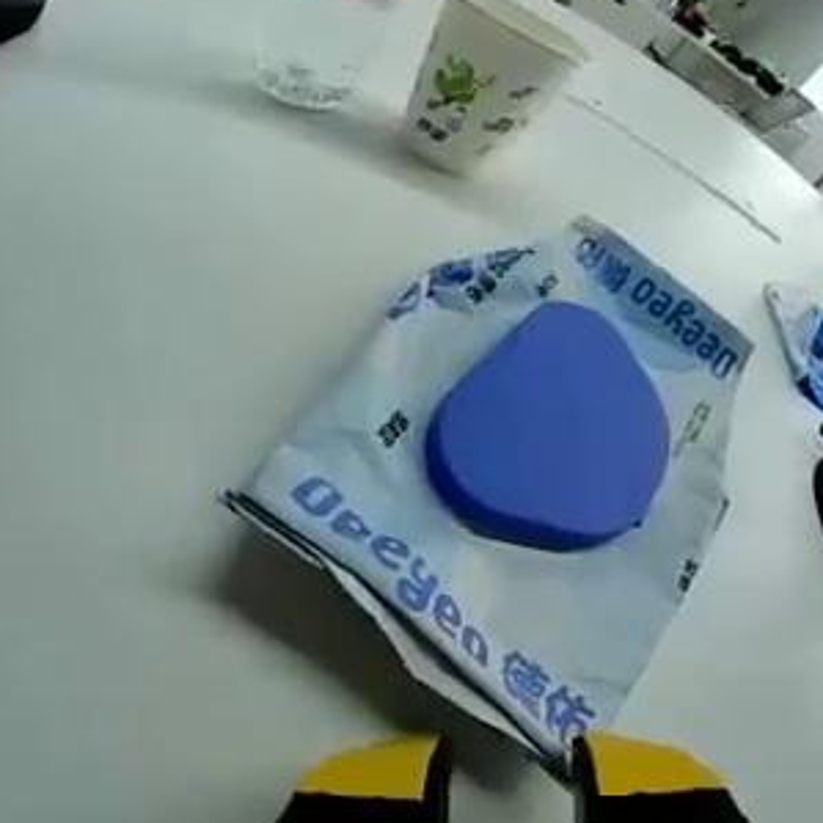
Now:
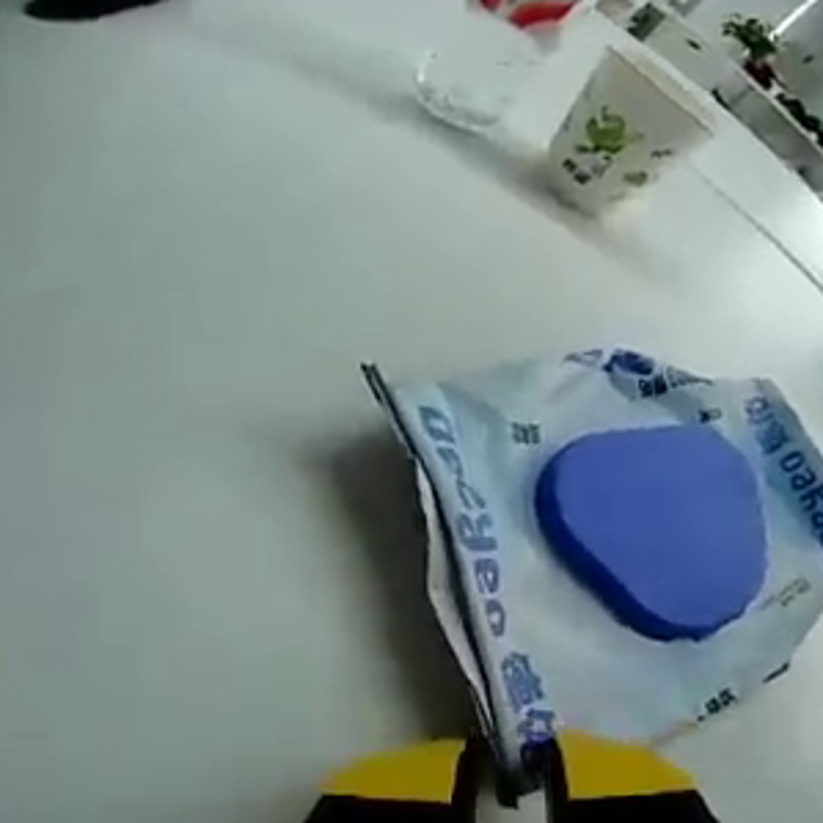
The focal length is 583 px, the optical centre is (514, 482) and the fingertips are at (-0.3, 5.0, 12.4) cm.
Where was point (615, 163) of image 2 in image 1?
[470, 113]
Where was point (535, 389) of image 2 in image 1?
[378, 376]
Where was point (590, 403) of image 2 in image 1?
[434, 345]
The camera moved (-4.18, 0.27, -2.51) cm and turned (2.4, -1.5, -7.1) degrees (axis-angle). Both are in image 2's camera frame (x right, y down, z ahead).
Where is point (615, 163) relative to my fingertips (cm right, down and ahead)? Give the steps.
Match in image 1: (470, 113)
Lens distortion: too large to triangulate
Depth by eye ≈ 25.1 cm
Right of the camera ≈ 4.9 cm
Down from the camera ≈ -15.6 cm
Offset = (right, down, depth) - fingertips = (4.9, -15.6, 25.1) - (-0.3, 5.0, 12.4) = (5.2, -20.6, 12.7) cm
Between the fingers? no
